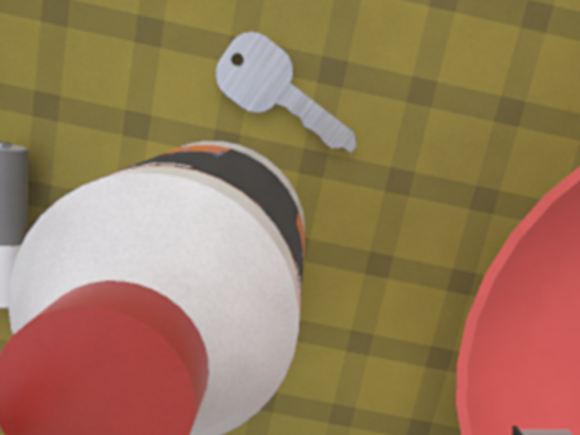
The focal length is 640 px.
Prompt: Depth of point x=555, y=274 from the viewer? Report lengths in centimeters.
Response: Approx. 20.3 centimeters.

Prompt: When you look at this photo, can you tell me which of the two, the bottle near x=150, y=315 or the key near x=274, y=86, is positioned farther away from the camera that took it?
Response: The key.

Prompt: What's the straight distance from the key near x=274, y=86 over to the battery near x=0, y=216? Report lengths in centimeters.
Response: Approx. 9.2 centimeters.

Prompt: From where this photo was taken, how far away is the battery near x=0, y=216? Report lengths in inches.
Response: Approx. 7.8 inches.

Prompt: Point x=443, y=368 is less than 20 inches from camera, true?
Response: Yes.

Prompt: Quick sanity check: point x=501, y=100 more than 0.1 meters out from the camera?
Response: Yes.

